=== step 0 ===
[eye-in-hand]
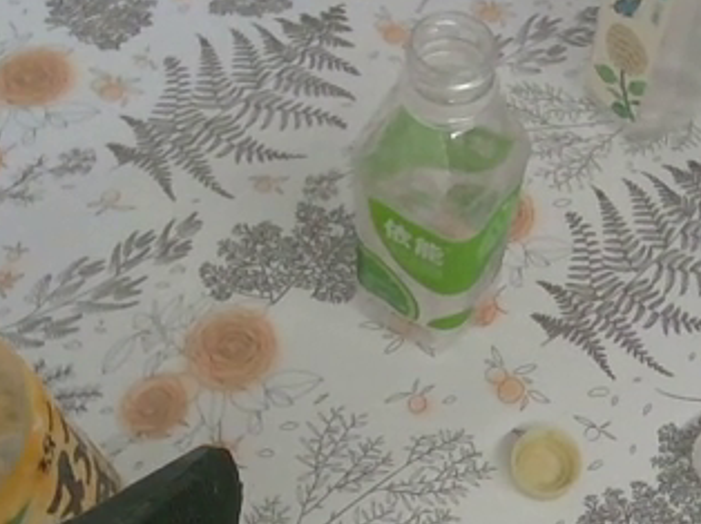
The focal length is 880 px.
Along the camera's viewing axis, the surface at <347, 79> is forty-nine centimetres out.
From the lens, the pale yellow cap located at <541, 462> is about thirty-seven centimetres away.
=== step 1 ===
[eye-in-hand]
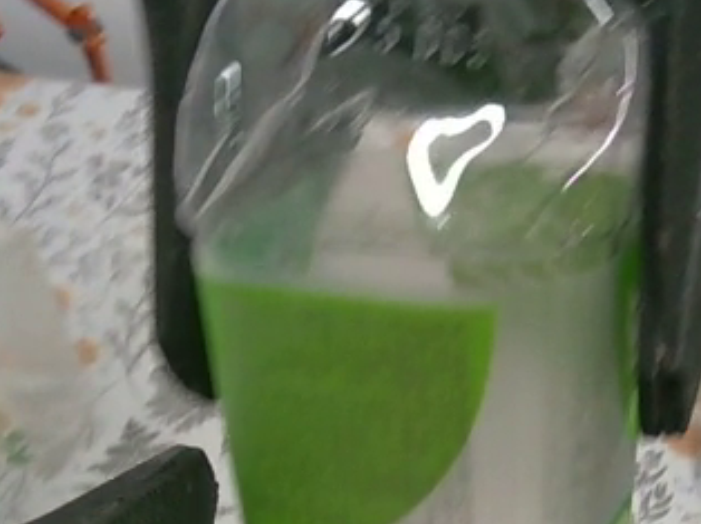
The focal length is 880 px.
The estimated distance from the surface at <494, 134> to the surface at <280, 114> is two centimetres.
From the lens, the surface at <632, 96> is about nine centimetres away.
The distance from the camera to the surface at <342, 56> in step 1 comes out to nine centimetres.
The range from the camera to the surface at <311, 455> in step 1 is ten centimetres.
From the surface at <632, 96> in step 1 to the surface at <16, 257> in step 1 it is thirty-nine centimetres.
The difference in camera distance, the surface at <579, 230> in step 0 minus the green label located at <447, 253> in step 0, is eleven centimetres.
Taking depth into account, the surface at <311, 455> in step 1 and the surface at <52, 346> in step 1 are thirty-nine centimetres apart.
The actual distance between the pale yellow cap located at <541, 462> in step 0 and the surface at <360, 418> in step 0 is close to eight centimetres.
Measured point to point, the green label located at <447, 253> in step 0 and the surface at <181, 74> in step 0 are twenty-three centimetres apart.
